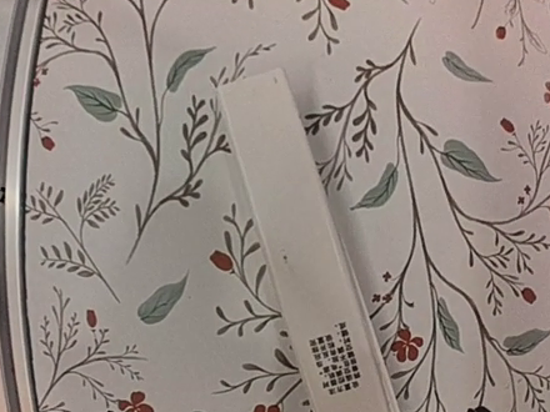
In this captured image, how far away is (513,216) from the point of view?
181 mm

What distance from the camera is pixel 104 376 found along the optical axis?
184 millimetres

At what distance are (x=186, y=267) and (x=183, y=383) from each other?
0.055 metres

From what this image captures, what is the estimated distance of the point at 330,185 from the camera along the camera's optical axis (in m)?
0.184

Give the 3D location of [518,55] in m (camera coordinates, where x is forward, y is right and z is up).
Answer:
(0.183, 0.122, 0.077)

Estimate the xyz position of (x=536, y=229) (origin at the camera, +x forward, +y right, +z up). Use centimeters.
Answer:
(18.0, 12.6, -1.0)

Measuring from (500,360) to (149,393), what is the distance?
170 mm

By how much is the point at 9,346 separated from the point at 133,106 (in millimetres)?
139

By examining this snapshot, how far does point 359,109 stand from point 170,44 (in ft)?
0.304

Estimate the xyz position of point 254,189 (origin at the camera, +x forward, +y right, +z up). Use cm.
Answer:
(15.8, -0.8, 0.6)

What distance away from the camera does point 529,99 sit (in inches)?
7.17

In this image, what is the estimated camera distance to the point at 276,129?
0.159 meters

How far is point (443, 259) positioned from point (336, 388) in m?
0.076

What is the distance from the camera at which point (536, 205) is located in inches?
7.10

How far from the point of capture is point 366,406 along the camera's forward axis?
15.1 centimetres

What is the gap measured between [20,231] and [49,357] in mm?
65

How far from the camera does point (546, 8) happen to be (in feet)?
0.602

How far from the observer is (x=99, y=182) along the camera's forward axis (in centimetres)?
18.7

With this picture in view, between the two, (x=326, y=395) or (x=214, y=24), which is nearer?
(x=326, y=395)

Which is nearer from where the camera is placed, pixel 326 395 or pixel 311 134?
pixel 326 395
